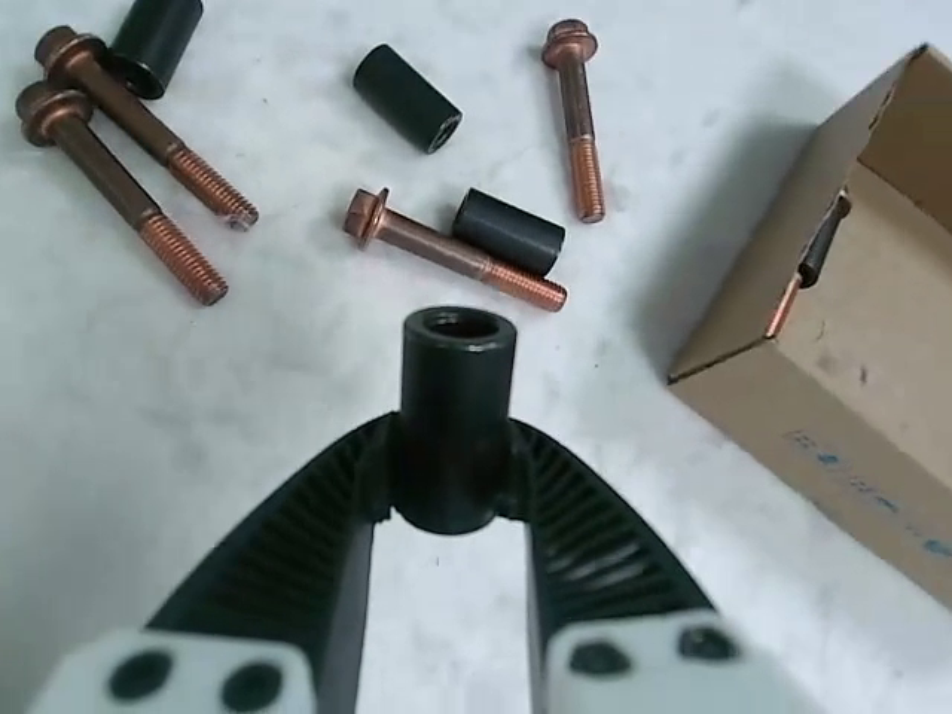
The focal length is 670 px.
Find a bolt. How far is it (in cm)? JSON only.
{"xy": [54, 115], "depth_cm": 18.6}
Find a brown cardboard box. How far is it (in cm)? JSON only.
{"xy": [838, 400], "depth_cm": 17.5}
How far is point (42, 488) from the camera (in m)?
0.16
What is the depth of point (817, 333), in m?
0.24
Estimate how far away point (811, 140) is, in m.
0.27
